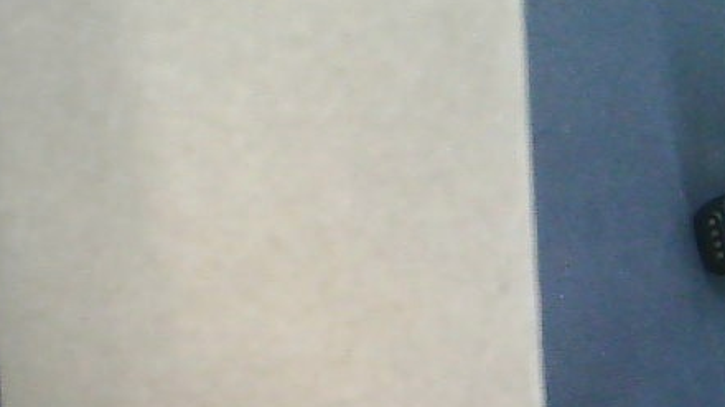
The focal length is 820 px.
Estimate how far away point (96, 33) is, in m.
0.076
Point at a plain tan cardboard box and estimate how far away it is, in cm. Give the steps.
Location: (256, 172)
Opposite edges: (0, 375), (538, 344)
Span in the image = sqrt((538 - 0)^2 + (375 - 344)^2) = 539 px
Real span ≈ 5.1 cm
Depth = focal length * real span / span in the image = 820 * 5.1 / 539 = 7.8 cm
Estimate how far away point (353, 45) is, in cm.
7.6
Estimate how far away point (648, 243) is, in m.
0.430
